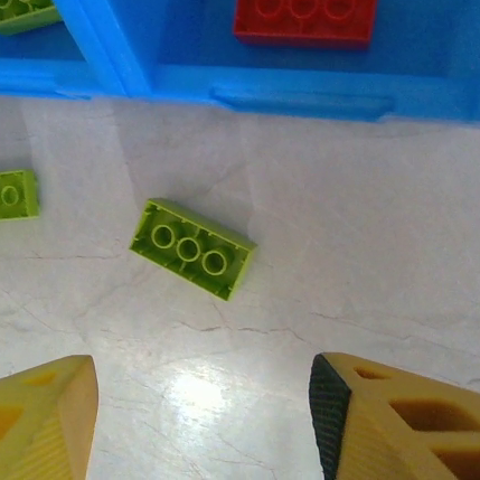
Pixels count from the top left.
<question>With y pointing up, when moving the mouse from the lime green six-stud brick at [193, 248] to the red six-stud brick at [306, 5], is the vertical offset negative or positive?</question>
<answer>positive</answer>
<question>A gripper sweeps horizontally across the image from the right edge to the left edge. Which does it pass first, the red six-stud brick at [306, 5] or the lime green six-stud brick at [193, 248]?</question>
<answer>the red six-stud brick</answer>
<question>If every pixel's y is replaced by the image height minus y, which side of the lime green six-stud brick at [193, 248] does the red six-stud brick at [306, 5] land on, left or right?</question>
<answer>right</answer>
